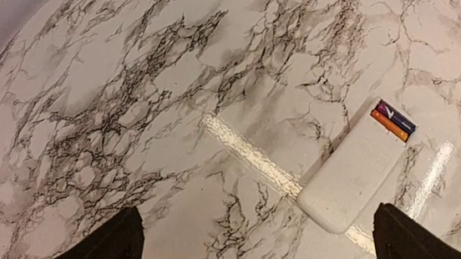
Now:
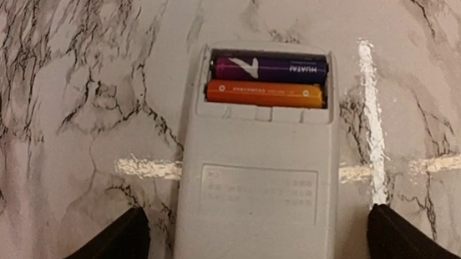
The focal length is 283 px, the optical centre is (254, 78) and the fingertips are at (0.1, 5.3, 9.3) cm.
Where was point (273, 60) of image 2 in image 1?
[398, 116]
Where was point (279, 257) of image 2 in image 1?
[363, 176]
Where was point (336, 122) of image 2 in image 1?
[405, 150]
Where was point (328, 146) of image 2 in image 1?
[398, 155]
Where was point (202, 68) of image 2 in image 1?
[374, 103]
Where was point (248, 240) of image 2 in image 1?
[358, 165]
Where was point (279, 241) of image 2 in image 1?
[367, 171]
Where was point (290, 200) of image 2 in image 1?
[378, 161]
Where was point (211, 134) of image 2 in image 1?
[367, 126]
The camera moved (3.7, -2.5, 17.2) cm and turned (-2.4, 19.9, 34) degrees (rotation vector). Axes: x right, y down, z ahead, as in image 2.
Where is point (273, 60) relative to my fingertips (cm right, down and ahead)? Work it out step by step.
Match in image 1: (398, 116)
Lens distortion: too large to triangulate
Depth ≈ 10.8 cm
Right of the camera = (x − centre x) × depth / focal length = (273 − 254) × 10.8 / 283 = 0.7 cm
Down from the camera = (y − centre y) × depth / focal length = (60 − 78) × 10.8 / 283 = -0.7 cm
Offset = (right, down, depth) − fingertips = (0.7, -0.7, 10.8) − (0.1, 5.3, 9.3) = (0.6, -6.0, 1.5) cm
Between the fingers? no
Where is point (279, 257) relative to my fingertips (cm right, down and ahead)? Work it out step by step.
Match in image 1: (363, 176)
Lens distortion: too large to triangulate
Depth ≈ 7.8 cm
Right of the camera ≈ 0.8 cm
Down from the camera ≈ 5.7 cm
Offset = (right, down, depth) − fingertips = (0.8, 5.7, 7.8) − (0.1, 5.3, 9.3) = (0.7, 0.4, -1.5) cm
Between the fingers? yes
